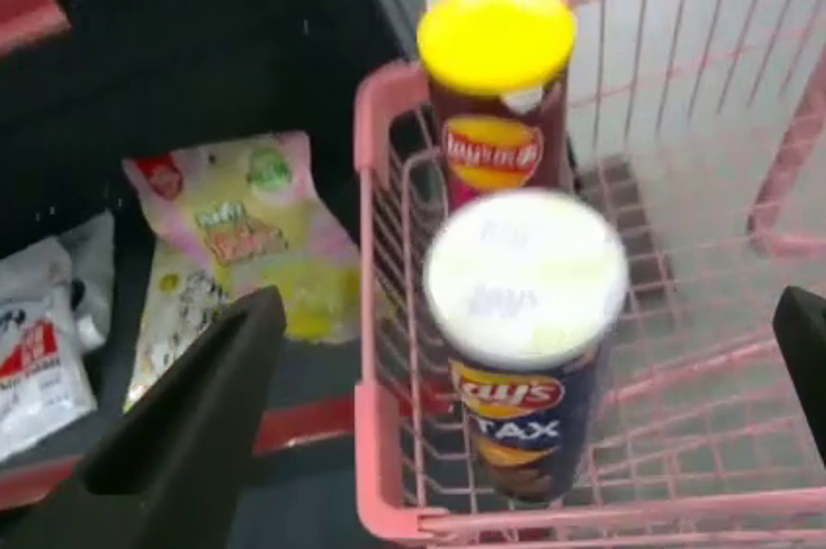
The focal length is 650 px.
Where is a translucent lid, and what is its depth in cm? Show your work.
Pixel: (499, 28)
Endpoints: (417, 39), (573, 39)
Size in pixels = 573 - 417 = 156 px
Actual size ≈ 7.0 cm
Distance = focal length * actual size / size in pixels = 650 * 7.0 / 156 = 29.2 cm
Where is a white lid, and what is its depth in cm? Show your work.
Pixel: (525, 269)
Endpoints: (423, 279), (626, 279)
Size in pixels = 626 - 423 = 203 px
Actual size ≈ 6.8 cm
Distance = focal length * actual size / size in pixels = 650 * 6.8 / 203 = 21.8 cm
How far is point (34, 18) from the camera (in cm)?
23.7
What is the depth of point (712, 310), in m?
1.049
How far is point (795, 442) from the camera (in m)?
0.904
